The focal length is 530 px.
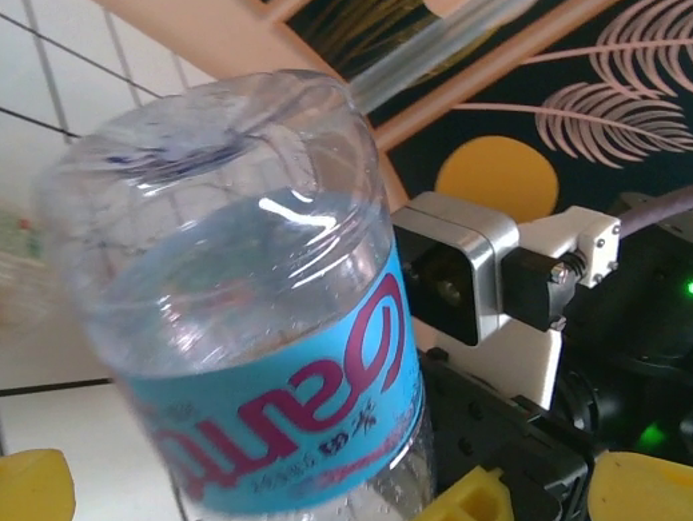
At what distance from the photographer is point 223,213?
9.8cm

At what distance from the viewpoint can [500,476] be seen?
0.151 m

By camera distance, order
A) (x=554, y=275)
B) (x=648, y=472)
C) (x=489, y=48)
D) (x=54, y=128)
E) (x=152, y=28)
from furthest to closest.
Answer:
(x=489, y=48) > (x=152, y=28) > (x=54, y=128) > (x=554, y=275) > (x=648, y=472)

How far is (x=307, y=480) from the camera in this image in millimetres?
114

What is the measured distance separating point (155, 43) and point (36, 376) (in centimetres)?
45.6

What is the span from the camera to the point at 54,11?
1.518 feet

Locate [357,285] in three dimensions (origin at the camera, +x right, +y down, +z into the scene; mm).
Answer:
(2, 5, 104)

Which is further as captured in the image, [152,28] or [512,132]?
[512,132]

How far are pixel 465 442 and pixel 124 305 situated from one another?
0.453 feet

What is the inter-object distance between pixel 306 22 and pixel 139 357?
2.299 ft

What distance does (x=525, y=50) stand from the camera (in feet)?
2.666

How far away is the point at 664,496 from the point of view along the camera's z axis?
0.076 metres

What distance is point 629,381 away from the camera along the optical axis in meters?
0.230

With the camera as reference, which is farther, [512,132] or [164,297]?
[512,132]

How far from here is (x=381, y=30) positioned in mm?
795

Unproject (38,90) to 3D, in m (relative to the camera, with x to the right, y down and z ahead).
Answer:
(-0.234, -0.129, 0.394)

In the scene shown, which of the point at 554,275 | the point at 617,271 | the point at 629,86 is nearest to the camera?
the point at 554,275

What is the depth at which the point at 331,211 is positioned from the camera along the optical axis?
4.03 inches

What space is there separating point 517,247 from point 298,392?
0.090 meters

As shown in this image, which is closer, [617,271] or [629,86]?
[617,271]

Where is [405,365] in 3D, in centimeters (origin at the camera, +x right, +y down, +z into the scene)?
(1.4, 2.5, 12.3)

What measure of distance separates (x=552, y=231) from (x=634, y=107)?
0.692 metres
